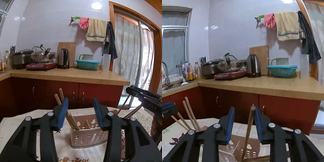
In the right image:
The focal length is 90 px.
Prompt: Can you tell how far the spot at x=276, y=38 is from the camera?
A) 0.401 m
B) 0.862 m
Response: B

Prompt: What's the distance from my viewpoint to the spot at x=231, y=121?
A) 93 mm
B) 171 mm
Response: A

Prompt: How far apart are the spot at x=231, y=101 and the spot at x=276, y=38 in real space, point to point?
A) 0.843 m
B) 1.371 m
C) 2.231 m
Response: A

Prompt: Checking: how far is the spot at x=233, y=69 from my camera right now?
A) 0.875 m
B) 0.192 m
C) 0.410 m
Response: A

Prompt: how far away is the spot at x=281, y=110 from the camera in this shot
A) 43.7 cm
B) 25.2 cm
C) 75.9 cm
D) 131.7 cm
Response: A

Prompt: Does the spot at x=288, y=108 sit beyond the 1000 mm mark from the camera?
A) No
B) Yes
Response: A

